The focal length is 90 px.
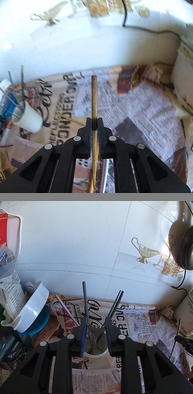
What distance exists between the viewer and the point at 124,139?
0.212 metres

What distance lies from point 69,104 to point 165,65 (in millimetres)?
420

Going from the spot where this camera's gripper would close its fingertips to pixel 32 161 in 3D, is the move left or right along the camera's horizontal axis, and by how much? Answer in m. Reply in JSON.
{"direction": "left", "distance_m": 0.042}

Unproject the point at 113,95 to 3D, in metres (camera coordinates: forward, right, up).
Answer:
(0.306, 0.057, 0.003)

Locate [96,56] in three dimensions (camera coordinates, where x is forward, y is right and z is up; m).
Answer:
(0.305, 0.001, 0.141)

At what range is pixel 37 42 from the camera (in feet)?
0.766

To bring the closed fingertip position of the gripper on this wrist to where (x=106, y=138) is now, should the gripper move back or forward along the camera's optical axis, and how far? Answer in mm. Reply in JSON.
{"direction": "back", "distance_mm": 48}

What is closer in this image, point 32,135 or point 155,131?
point 155,131

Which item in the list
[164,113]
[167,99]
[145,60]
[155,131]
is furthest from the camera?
[145,60]

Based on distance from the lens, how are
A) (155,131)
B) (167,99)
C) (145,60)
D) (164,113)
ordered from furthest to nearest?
1. (145,60)
2. (167,99)
3. (164,113)
4. (155,131)

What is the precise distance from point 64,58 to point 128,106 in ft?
0.908

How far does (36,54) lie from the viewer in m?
0.271

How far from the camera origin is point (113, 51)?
0.940ft

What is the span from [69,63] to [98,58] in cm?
11.1

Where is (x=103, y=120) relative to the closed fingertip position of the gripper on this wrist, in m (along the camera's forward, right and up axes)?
(0.131, 0.025, -0.031)

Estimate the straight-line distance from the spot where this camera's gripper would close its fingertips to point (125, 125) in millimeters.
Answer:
144

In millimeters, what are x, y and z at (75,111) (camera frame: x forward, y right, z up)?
(294, -69, -51)

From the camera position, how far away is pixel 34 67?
0.317 metres

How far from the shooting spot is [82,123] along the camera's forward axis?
0.265 metres

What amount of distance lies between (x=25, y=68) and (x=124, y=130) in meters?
0.463

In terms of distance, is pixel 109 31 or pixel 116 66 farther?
pixel 116 66

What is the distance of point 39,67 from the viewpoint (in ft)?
1.054

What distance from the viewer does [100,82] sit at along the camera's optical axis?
0.353 m

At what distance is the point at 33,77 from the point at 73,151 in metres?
0.436

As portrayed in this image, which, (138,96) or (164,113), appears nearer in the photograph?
(164,113)

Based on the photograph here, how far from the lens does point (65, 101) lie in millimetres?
329

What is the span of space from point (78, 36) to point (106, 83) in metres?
0.198
